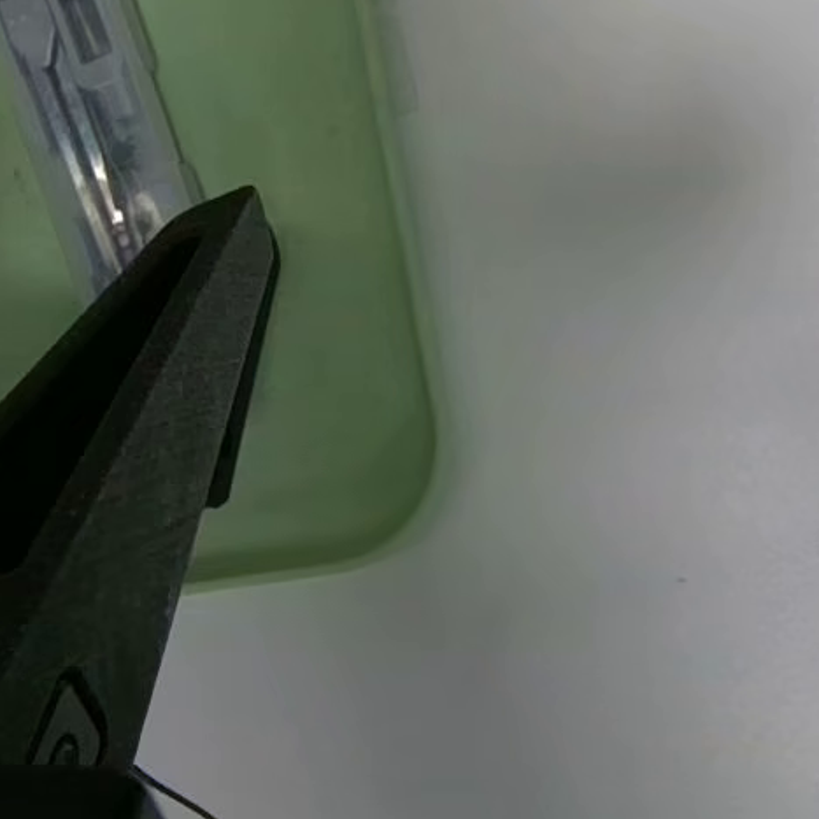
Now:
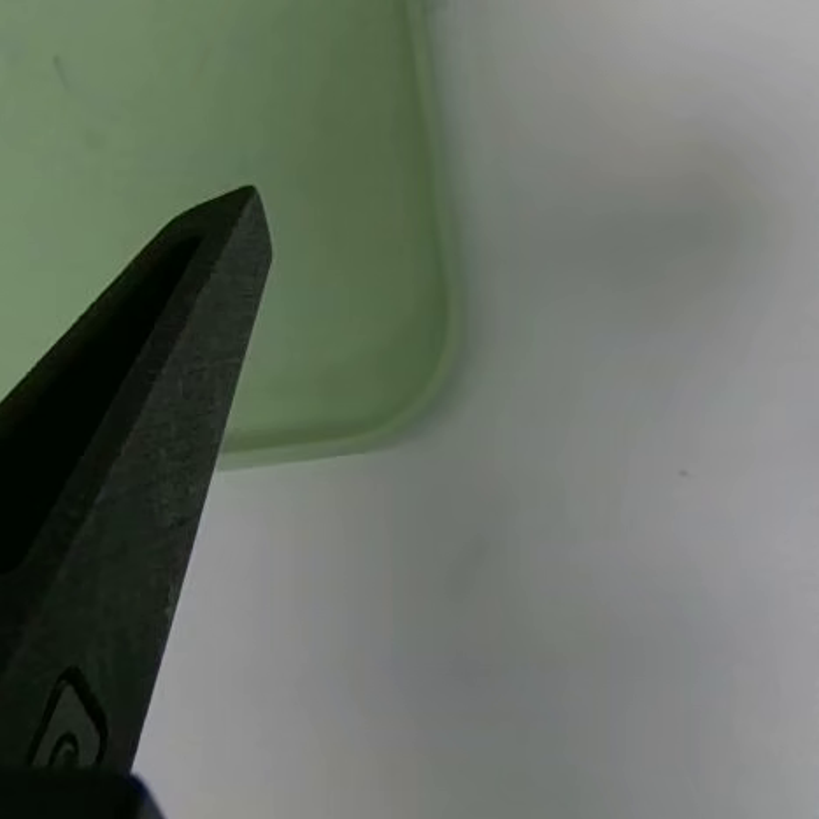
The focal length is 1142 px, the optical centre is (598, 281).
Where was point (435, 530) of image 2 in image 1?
[434, 643]
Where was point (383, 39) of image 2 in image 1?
[354, 146]
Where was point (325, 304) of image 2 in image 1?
[309, 419]
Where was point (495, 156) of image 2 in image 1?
[476, 264]
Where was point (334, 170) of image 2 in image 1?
[310, 283]
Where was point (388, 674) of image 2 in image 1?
[393, 787]
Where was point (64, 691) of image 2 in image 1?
on the gripper
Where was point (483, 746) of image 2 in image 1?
out of view
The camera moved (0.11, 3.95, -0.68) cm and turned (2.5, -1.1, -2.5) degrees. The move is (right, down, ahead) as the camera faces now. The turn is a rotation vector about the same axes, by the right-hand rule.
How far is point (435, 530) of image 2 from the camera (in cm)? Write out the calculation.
Same point in image 1: (434, 643)
Lens distortion: small
With the camera's turn undone = (434, 643) rotated by (-2.5, 1.1, 2.5) degrees = (437, 690)
Parallax in y = 690 - 530 = 160 px
Pixels from centre = 690 - 281 = 409 px
Depth = (focal length * move down - pixels from centre * move ahead) / parallax = (1142 * 3.95 - 409 * (-0.68)) / 160 = (4510.9 - (-278.12)) / 160 = 4789.02 / 160 = 29.9 cm
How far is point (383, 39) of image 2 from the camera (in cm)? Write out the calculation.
Same point in image 1: (354, 146)
Lens distortion: small
With the camera's turn undone = (354, 146) rotated by (-2.5, 1.1, 2.5) degrees = (383, 187)
Parallax in y = 187 - 39 = 148 px
Pixels from centre = 187 - 281 = -94 px
Depth = (focal length * move down - pixels from centre * move ahead) / parallax = (1142 * 3.95 - (-94) * (-0.68)) / 148 = (4510.9 - 63.92) / 148 = 4446.98 / 148 = 30.0 cm
